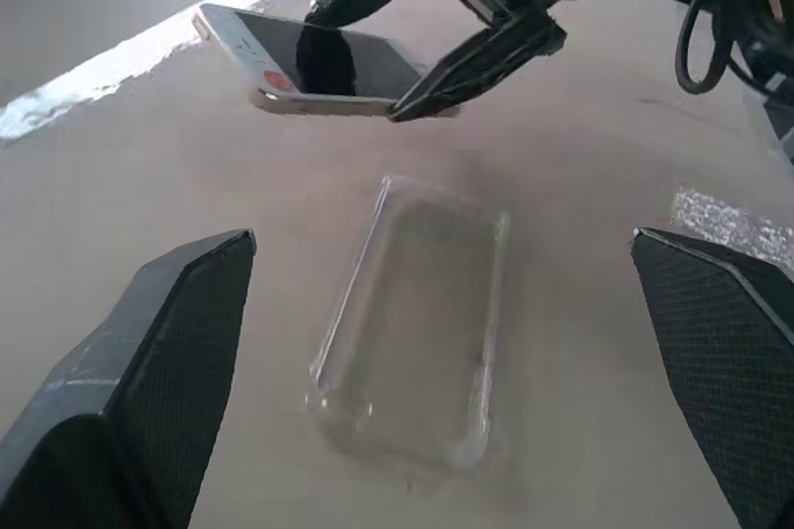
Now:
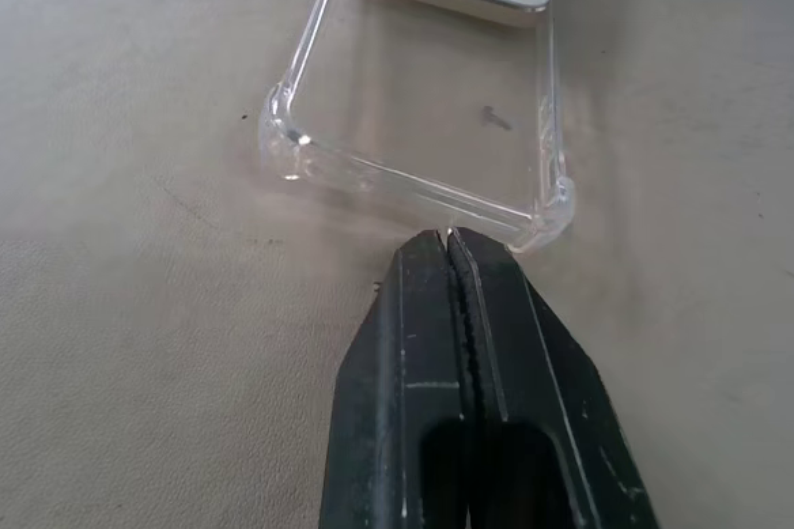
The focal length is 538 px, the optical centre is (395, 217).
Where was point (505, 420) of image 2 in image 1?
out of view
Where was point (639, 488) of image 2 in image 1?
on the gripper
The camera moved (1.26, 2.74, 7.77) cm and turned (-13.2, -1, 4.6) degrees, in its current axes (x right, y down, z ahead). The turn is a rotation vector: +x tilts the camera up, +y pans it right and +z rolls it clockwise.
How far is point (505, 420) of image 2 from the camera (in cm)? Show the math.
In image 1: out of view, so can't triangulate
Depth by eye ≈ 5.7 cm
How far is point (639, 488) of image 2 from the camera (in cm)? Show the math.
In image 1: it moves with the camera, so can't triangulate
Depth by eye ≈ 5.3 cm
